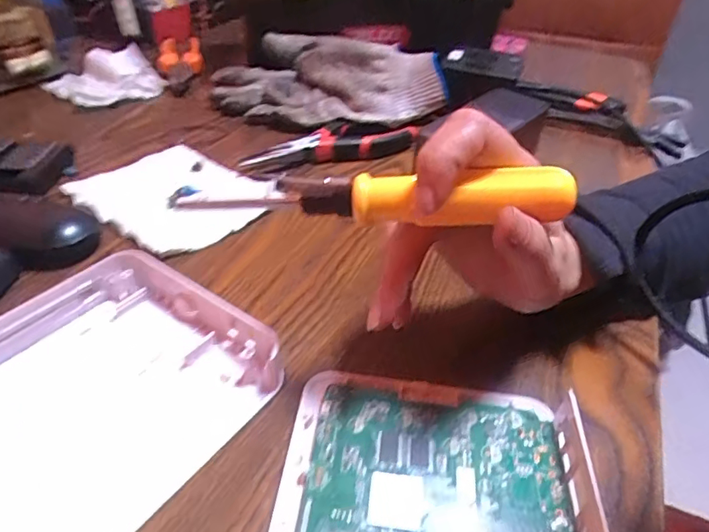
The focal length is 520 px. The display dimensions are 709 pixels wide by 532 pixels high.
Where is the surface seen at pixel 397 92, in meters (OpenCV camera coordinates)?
(0.041, -0.164, 0.489)

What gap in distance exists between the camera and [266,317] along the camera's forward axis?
0.296 metres

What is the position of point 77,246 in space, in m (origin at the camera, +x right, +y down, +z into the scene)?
(-0.168, -0.012, 0.314)

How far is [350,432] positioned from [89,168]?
0.320m

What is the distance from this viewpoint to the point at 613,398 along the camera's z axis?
0.264 m

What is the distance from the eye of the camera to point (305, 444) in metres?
0.227

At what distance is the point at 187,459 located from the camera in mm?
267

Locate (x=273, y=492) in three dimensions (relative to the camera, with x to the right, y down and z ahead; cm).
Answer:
(-3.4, 9.5, 21.6)

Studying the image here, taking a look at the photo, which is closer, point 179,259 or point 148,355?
point 148,355

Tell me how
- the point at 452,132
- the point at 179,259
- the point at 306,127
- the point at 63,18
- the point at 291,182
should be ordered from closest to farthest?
1. the point at 452,132
2. the point at 179,259
3. the point at 291,182
4. the point at 306,127
5. the point at 63,18

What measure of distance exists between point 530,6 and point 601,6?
0.713 feet

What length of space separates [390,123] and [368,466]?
13.29 inches

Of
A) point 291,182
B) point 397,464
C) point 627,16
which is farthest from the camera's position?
point 627,16

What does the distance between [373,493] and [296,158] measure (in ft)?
0.943

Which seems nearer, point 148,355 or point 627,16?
point 148,355

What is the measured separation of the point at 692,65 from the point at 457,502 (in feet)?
4.761

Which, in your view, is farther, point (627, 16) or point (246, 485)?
point (627, 16)

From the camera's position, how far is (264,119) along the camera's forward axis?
47.5 centimetres

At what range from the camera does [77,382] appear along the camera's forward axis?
0.874 ft

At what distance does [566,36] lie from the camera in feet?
3.511

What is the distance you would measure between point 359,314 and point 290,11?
340 mm

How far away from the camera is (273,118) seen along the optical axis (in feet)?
1.554

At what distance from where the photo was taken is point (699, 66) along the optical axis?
127.9 cm
